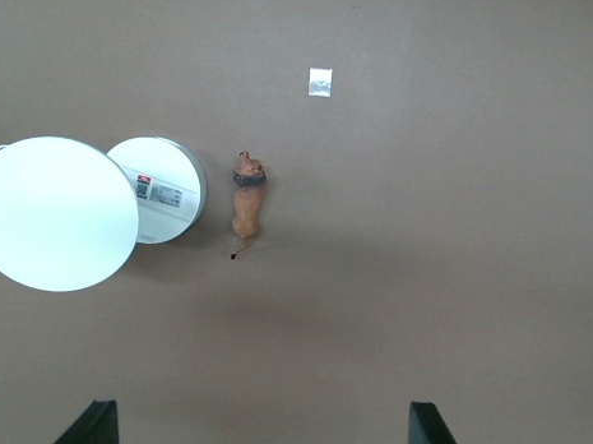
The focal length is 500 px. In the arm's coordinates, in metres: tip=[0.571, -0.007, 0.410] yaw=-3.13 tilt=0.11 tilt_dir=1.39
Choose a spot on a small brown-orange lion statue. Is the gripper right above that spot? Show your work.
Small brown-orange lion statue: pixel (248, 203)
Where the gripper would land: (294, 208)
Error right in the picture ≈ -0.049 m
Error up in the picture ≈ 0.014 m
Picture right, in the arm's axes = (cos(yaw), sin(yaw)) = (cos(-3.13), sin(-3.13)) = (-1.000, -0.012)
Picture up, in the arm's axes = (-sin(yaw), cos(yaw)) = (0.012, -1.000)
Move = error right × picture right + error up × picture up = -0.049 × (-1.000, -0.012) + 0.014 × (0.012, -1.000) = (0.049, -0.013) m
Goal = tip + move = (0.571, -0.007) + (0.049, -0.013) = (0.620, -0.020) m
Distance to move = √(0.049² + (-0.013)²) = 0.051 m
Lined up (within 0.02 m)? 0.051 ≥ 0.02, so no
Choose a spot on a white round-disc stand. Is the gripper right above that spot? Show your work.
White round-disc stand: pixel (75, 206)
Where the gripper would land: (294, 208)
Error right in the picture ≈ -0.154 m
Error up in the picture ≈ 0.041 m
Picture right, in the arm's axes = (cos(yaw), sin(yaw)) = (cos(-3.13), sin(-3.13)) = (-1.000, -0.012)
Picture up, in the arm's axes = (-sin(yaw), cos(yaw)) = (0.012, -1.000)
Move = error right × picture right + error up × picture up = -0.154 × (-1.000, -0.012) + 0.041 × (0.012, -1.000) = (0.154, -0.039) m
Goal = tip + move = (0.571, -0.007) + (0.154, -0.039) = (0.725, -0.046) m
Distance to move = √(0.154² + (-0.039)²) = 0.159 m
Lined up (within 0.02 m)? 0.159 ≥ 0.02, so no
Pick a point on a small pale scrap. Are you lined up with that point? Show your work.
Small pale scrap: pixel (320, 82)
Where the gripper would land: (294, 208)
Error right in the picture ≈ 0.032 m
Error up in the picture ≈ 0.141 m
Picture right, in the arm's axes = (cos(yaw), sin(yaw)) = (cos(-3.13), sin(-3.13)) = (-1.000, -0.012)
Picture up, in the arm's axes = (-sin(yaw), cos(yaw)) = (0.012, -1.000)
Move = error right × picture right + error up × picture up = 0.032 × (-1.000, -0.012) + 0.141 × (0.012, -1.000) = (-0.030, -0.141) m
Goal = tip + move = (0.571, -0.007) + (-0.030, -0.141) = (0.541, -0.148) m
Distance to move = √((-0.030)² + (-0.141)²) = 0.144 m
Lined up (within 0.02 m)? 0.144 ≥ 0.02, so no
